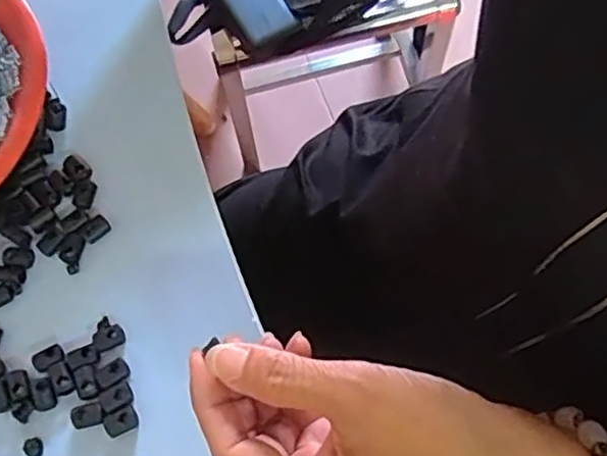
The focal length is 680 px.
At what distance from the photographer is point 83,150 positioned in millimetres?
377

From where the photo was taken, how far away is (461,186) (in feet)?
1.193

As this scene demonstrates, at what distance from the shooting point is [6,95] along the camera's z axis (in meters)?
0.378

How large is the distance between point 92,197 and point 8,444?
0.436ft

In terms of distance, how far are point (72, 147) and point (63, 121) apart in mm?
17

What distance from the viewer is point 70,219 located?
36.0 centimetres

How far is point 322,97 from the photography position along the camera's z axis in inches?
42.79

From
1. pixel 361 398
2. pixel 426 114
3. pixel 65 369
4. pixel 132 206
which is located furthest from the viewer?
pixel 426 114

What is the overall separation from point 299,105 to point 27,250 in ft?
2.527

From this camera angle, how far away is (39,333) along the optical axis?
339mm

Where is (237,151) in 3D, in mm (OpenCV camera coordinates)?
(-112, -128, 1142)

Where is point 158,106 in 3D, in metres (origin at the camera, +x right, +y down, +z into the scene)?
(-0.082, -0.069, 0.383)

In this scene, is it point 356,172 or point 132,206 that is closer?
point 132,206

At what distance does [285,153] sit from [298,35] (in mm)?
276

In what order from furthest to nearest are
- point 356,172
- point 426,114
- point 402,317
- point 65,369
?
point 356,172, point 426,114, point 402,317, point 65,369

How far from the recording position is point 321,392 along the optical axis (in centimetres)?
25.5

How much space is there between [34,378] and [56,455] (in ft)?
0.128

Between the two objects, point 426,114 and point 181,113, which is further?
point 426,114

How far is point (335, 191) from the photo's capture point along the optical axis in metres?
0.547

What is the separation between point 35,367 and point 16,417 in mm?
25

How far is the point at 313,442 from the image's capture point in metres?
0.291

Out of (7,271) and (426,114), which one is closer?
(7,271)

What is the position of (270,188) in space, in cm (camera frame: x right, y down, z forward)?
(-2.8, -3.4, 58.7)
